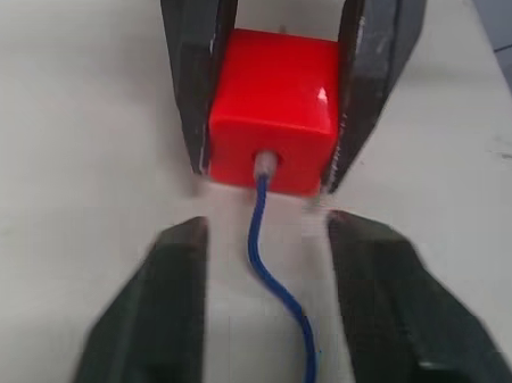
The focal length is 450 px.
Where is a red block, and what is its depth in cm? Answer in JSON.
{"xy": [275, 103], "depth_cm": 9.9}
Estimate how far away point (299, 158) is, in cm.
10.3
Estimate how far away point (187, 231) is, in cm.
8.8
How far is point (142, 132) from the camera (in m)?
0.127
